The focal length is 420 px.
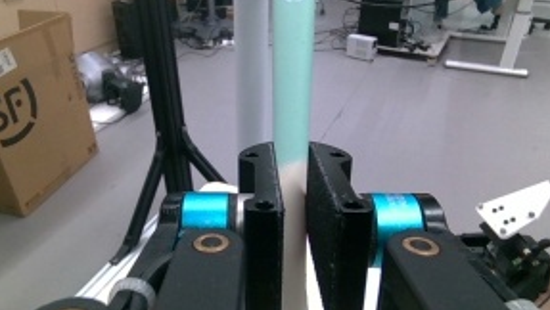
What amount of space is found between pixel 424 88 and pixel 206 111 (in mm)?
1313

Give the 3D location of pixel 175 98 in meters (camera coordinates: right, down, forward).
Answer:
(-0.329, -0.186, 1.353)

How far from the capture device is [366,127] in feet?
7.021

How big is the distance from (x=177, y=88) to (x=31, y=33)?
627 millimetres

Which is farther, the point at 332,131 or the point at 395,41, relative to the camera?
the point at 395,41

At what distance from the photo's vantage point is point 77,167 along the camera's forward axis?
182.5 cm

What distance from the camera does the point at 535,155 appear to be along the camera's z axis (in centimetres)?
192.8

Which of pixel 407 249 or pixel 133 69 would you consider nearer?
pixel 407 249

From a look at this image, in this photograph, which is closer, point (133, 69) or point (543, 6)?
point (133, 69)

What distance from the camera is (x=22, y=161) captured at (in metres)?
1.511

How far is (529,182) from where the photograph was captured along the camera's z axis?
68.92 inches

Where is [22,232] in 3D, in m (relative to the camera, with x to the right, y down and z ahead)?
(-0.943, 0.289, 1.488)

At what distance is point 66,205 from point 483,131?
6.438ft

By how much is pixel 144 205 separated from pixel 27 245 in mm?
507

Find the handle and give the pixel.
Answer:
[292,52]

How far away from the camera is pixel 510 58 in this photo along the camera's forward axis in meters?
2.722

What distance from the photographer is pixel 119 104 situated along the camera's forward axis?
89.77 inches

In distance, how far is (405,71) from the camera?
9.160ft
